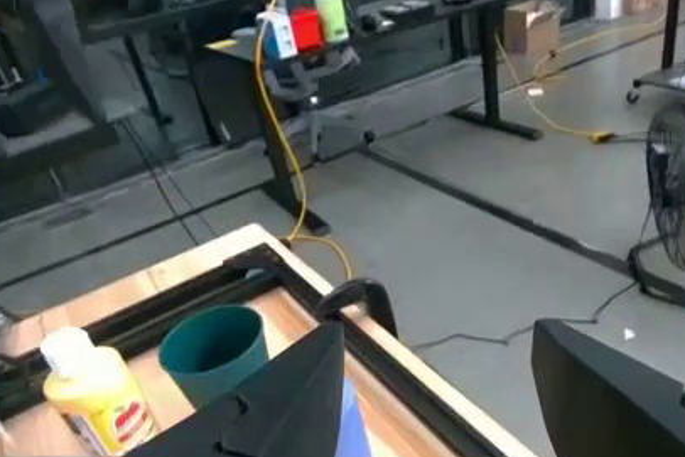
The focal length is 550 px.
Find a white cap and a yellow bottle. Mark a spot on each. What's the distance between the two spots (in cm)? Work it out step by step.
White cap: at (68, 346), depth ≈ 35.2 cm
Yellow bottle: at (90, 387), depth ≈ 35.5 cm
Difference in the image plane ≈ 3.0 cm
Depth difference = 35.5 - 35.2 = 0.3 cm
Straight-line distance = √(difference in the image plane² + depth difference²) = √(3.0² + 0.3²) = 3.0 cm
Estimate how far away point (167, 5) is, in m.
3.427
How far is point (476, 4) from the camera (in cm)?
251.9
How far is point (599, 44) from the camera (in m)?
4.408
